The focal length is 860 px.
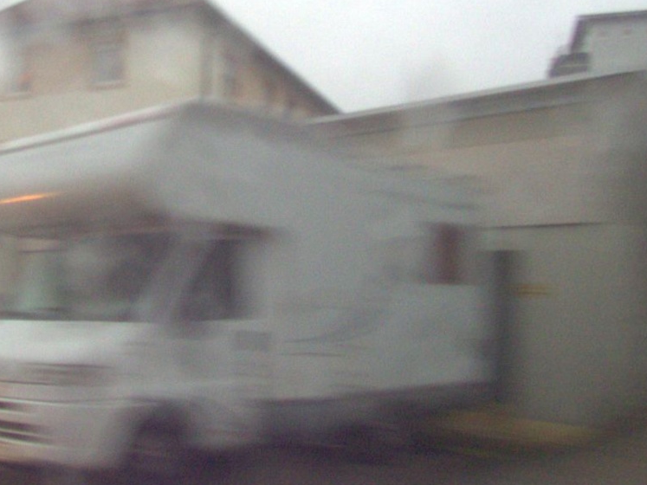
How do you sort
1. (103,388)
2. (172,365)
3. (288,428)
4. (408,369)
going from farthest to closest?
(408,369)
(288,428)
(172,365)
(103,388)

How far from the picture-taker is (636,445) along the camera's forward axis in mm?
8590

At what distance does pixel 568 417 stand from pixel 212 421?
520 centimetres

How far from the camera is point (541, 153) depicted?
10.5 metres

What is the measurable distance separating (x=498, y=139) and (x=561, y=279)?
1.73m

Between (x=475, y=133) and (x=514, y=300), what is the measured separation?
1.98 meters

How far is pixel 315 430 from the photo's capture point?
7168 mm

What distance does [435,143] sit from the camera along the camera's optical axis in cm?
1122

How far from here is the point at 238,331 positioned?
21.8 feet

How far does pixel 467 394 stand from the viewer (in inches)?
372

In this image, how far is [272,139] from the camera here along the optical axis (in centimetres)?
694

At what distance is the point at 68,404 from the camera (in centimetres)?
555

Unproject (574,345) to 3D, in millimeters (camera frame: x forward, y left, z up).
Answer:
(10227, -2680, -1117)

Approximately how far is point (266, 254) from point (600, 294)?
4576mm

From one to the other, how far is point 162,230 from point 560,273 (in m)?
5.32

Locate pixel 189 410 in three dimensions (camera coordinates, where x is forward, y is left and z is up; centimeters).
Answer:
(609, 96, -117)

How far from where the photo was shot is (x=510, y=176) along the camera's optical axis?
35.0ft

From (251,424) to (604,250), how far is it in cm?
493

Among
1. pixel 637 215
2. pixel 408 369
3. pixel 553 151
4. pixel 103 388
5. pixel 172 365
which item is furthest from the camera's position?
pixel 553 151

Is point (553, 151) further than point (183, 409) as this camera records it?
Yes

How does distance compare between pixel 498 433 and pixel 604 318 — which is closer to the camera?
pixel 604 318

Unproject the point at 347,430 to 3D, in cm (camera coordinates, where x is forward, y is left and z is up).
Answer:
(763, -19, -158)

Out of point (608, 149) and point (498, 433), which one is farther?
point (498, 433)
